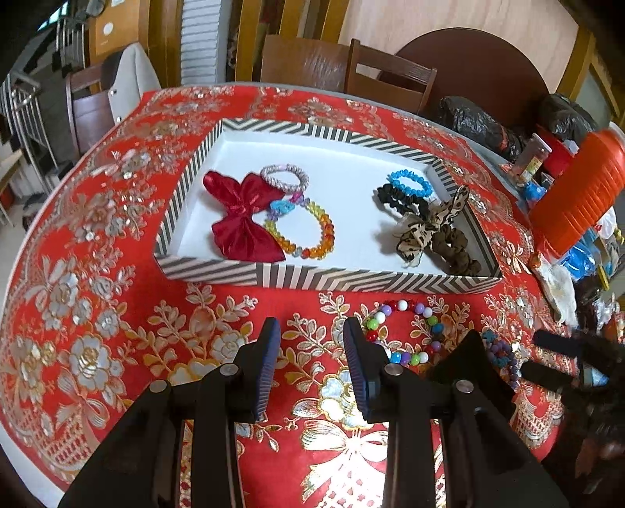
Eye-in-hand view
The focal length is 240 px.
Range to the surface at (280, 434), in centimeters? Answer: 12.9
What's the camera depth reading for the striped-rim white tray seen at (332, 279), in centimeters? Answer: 17.6
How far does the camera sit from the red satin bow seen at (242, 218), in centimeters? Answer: 19.4
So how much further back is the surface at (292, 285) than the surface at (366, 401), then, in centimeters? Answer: 11.8
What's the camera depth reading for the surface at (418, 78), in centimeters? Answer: 71.9
